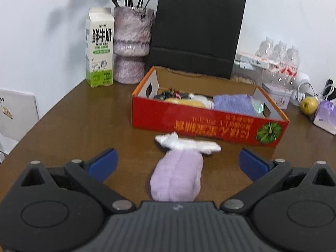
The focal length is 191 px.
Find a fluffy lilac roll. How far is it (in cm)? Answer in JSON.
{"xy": [177, 175], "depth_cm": 21.6}
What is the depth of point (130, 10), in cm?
47.3
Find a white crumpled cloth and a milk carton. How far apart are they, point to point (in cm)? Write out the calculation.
White crumpled cloth: pixel (187, 143), depth: about 30.5 cm
Milk carton: pixel (100, 50), depth: about 49.3 cm
Difference in the image plane: about 32.0 cm
Depth difference = 49.3 - 30.5 = 18.8 cm
Straight-line distance = sqrt(difference in the image plane^2 + depth difference^2) = sqrt(32.0^2 + 18.8^2) = 37.1 cm
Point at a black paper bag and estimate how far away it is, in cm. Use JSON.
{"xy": [198, 30], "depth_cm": 52.0}
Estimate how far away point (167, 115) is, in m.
0.36
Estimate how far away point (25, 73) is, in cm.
66.6
